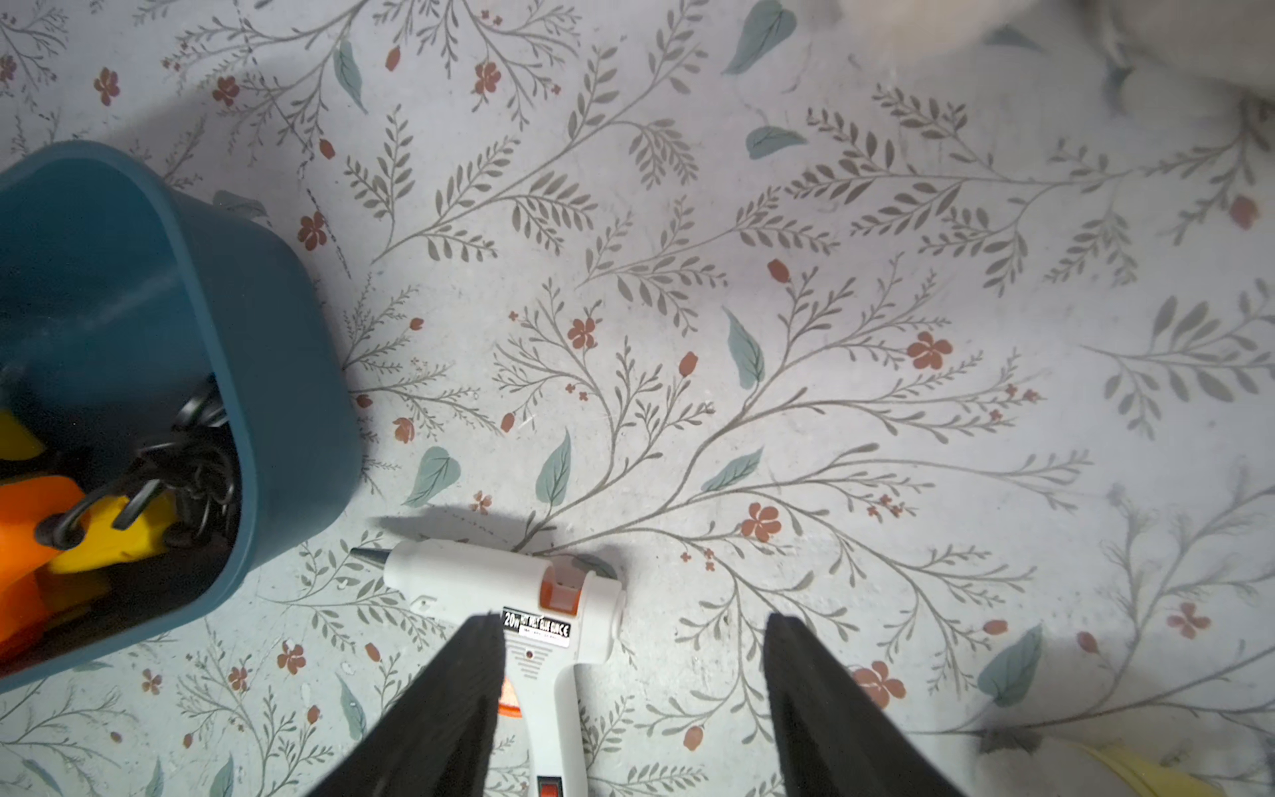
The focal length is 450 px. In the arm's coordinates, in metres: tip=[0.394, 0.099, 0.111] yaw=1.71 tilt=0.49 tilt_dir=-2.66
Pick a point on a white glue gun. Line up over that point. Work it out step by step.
White glue gun: at (453, 579)
Where the gripper would land: (674, 514)
Error right in the image ~ -0.091 m
Error up in the image ~ -0.025 m
Image right, in the arm's axes = (cos(yaw), sin(yaw)) = (cos(1.71), sin(1.71)) = (-0.139, 0.990)
Image up, in the arm's axes = (-sin(yaw), cos(yaw)) = (-0.990, -0.139)
Move = error right * image right + error up * image up = -0.091 * (-0.139, 0.990) + (-0.025) * (-0.990, -0.139) = (0.037, -0.087) m
Target = tip + move = (0.394, 0.099) + (0.037, -0.087) = (0.431, 0.012) m
Length of the move = sqrt(0.037**2 + (-0.087)**2) = 0.095 m
Already lined up (within 0.02 m)? 0.095 >= 0.02, so no
